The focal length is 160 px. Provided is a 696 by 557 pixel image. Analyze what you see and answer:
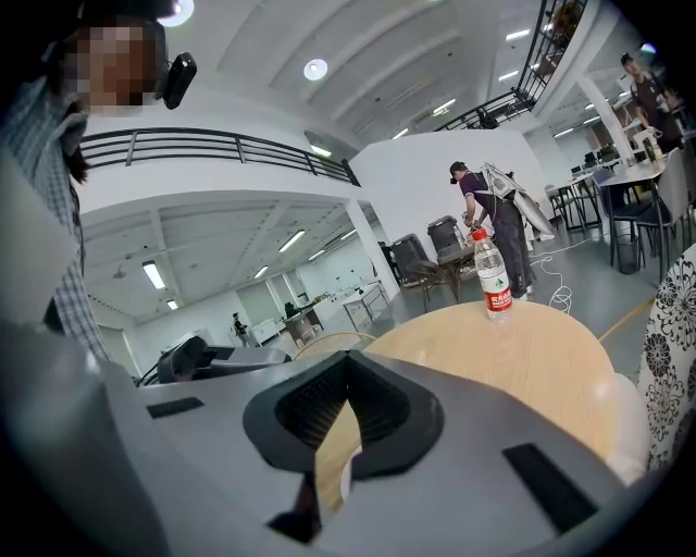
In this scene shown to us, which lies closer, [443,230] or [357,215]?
[443,230]

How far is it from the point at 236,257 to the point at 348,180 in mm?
3321

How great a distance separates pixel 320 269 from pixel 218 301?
11.789ft

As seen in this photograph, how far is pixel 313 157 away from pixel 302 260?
320.6 centimetres

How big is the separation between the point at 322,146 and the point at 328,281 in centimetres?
413.1

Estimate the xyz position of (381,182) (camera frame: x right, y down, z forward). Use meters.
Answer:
(0.746, -2.032, 3.399)

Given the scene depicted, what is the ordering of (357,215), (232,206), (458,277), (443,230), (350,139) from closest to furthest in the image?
1. (458,277)
2. (232,206)
3. (443,230)
4. (357,215)
5. (350,139)

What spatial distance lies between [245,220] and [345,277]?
11.254 feet

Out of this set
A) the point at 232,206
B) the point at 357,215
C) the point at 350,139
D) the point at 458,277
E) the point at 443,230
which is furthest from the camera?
the point at 350,139

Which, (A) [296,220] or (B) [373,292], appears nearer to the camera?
(B) [373,292]

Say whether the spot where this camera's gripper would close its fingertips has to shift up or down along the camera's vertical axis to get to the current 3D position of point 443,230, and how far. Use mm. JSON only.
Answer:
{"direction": "up", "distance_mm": 775}

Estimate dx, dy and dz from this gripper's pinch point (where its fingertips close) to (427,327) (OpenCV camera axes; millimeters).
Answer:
(239, 109, 330)

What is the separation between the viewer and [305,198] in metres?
2.488

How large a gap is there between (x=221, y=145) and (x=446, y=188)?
378.9cm

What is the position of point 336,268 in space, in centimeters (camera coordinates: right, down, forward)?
(-38.0, -14.1, 543.3)

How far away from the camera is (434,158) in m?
2.608

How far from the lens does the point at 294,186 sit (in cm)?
221.7

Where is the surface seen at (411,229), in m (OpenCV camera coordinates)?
(1.319, -0.901, 3.229)

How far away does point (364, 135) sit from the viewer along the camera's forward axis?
464.3cm

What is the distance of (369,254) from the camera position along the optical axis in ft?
10.701

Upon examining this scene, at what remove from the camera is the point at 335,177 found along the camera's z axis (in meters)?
3.356

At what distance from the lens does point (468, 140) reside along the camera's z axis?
2.145 metres

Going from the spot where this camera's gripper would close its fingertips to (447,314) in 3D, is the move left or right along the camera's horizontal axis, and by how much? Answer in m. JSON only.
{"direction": "right", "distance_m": 0.304}

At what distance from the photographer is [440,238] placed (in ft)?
8.527

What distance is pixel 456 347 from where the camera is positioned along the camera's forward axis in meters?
0.305

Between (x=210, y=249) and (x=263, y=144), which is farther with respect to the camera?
(x=210, y=249)

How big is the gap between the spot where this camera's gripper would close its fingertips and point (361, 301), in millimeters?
2503
